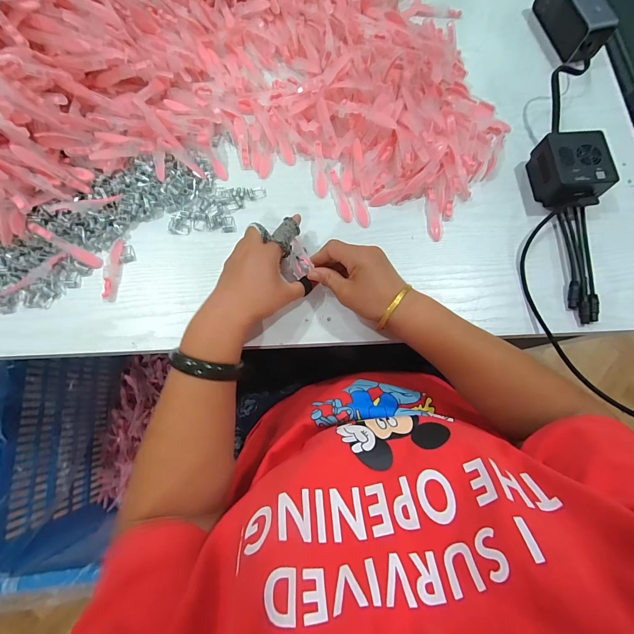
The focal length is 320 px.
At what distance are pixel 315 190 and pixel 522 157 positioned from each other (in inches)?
11.39

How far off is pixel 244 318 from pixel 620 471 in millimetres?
315

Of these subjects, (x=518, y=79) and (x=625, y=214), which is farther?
(x=518, y=79)

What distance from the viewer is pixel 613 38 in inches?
51.29

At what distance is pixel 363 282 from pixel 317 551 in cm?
22.2

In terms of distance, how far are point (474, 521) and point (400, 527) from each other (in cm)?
5.0

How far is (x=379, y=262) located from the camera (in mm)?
328

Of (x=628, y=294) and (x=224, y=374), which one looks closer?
(x=224, y=374)

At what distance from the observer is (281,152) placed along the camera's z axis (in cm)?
43.7

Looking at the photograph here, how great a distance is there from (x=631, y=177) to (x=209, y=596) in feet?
2.115

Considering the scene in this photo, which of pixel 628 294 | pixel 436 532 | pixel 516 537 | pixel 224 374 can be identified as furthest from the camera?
pixel 628 294

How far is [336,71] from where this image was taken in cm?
42.0

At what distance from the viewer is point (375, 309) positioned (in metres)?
0.323

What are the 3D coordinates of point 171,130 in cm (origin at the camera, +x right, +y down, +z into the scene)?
(-19.3, -25.0, 42.9)

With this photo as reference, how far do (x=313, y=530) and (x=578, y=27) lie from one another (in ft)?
2.288

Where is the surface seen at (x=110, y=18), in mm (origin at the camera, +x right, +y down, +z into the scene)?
(-268, -390, 417)

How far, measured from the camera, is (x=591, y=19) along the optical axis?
1.329 ft

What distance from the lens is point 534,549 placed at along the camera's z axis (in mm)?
179

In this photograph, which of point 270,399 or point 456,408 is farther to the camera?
point 270,399

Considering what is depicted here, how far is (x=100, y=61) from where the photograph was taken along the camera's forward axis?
1.297 ft

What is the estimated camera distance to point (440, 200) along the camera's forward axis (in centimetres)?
40.5

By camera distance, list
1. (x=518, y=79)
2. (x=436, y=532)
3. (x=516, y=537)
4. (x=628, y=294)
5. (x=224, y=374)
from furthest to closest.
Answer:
(x=518, y=79), (x=628, y=294), (x=224, y=374), (x=436, y=532), (x=516, y=537)

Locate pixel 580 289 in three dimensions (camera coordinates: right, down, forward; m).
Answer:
(0.317, -0.034, 0.369)
